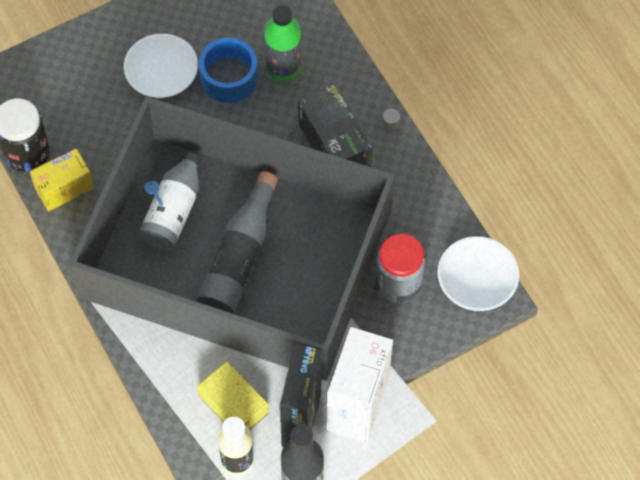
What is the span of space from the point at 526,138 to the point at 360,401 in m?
1.198

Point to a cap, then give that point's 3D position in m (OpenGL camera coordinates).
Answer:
(391, 118), at (0.113, 0.192, -2.854)

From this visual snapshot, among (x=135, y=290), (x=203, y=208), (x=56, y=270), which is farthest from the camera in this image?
(x=56, y=270)

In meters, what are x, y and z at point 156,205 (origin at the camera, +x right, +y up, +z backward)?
(-0.248, 0.052, -2.744)

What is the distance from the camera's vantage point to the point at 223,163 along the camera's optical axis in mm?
2836

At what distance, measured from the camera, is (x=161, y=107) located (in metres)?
2.750

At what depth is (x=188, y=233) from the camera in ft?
9.134

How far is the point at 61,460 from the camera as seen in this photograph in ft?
10.747

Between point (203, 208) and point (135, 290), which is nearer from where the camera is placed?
point (135, 290)

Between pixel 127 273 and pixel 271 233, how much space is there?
229 millimetres

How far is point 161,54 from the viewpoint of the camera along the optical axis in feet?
9.577

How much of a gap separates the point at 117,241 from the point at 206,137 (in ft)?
0.691

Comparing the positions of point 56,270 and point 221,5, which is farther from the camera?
point 56,270

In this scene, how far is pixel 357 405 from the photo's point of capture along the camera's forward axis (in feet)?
8.252

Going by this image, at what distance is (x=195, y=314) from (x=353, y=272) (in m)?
0.238

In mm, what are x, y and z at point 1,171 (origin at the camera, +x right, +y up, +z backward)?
(-622, 134, -3526)

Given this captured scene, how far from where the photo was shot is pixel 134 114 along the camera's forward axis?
2.877 metres

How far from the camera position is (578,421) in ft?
10.867
